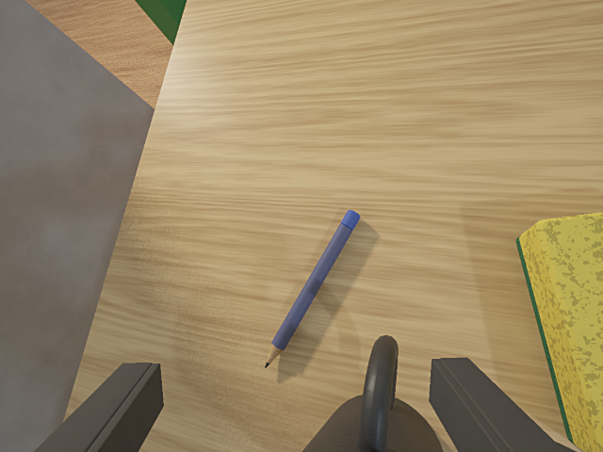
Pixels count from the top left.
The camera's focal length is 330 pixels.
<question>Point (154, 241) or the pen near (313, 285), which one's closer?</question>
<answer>The pen near (313, 285) is the nearer one.</answer>
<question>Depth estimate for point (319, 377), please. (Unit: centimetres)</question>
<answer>Approximately 21.0 cm.</answer>
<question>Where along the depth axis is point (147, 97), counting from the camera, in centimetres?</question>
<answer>About 153.3 cm.</answer>
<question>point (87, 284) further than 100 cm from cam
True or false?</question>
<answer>False.</answer>
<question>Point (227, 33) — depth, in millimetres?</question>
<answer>323 mm, roughly.</answer>
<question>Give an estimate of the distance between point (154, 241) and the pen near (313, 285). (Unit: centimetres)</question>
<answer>It's about 15.0 cm.</answer>
